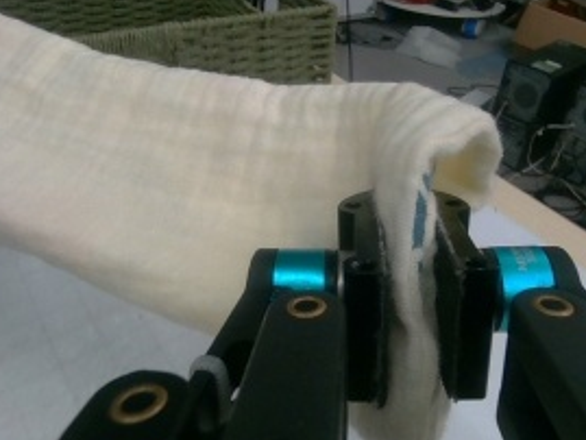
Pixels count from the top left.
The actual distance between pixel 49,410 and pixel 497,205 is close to 371 millimetres.
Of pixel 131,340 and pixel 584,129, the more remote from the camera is pixel 584,129.
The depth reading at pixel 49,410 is 258 millimetres.
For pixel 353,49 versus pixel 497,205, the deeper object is pixel 353,49.
